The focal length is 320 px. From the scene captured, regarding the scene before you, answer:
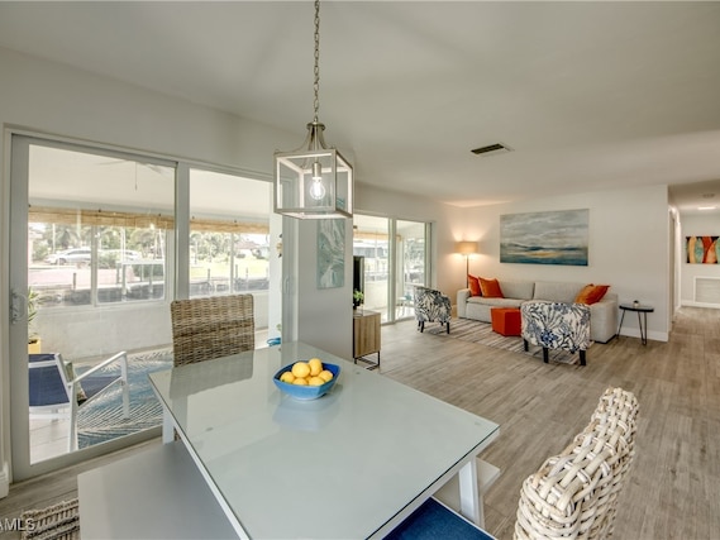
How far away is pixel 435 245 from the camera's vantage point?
22.8 ft

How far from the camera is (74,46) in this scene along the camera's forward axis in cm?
179

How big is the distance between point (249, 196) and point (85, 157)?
1222mm

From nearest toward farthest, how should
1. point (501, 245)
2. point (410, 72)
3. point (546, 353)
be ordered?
point (410, 72) → point (546, 353) → point (501, 245)

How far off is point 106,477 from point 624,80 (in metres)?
3.55

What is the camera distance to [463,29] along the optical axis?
169cm

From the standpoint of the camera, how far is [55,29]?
5.45 feet

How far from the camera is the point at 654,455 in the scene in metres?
2.24

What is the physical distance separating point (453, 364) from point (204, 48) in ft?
12.7

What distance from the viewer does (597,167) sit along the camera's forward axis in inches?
167

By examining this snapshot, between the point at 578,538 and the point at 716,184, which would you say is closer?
the point at 578,538

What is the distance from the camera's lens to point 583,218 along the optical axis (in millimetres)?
5914

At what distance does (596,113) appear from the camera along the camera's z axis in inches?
105

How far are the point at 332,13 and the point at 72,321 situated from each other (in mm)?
2479

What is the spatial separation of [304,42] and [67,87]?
152 centimetres

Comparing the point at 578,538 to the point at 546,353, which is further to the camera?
the point at 546,353

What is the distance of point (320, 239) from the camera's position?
319cm

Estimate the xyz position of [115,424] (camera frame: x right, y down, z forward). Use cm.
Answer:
(-177, 112, 226)

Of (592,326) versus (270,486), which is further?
(592,326)

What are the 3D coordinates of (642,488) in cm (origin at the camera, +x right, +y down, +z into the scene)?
(167, 130, 193)

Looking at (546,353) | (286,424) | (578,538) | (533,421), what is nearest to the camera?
(578,538)

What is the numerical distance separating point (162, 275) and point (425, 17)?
7.96ft

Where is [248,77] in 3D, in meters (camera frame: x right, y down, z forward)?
(-0.75, -1.29, 2.12)
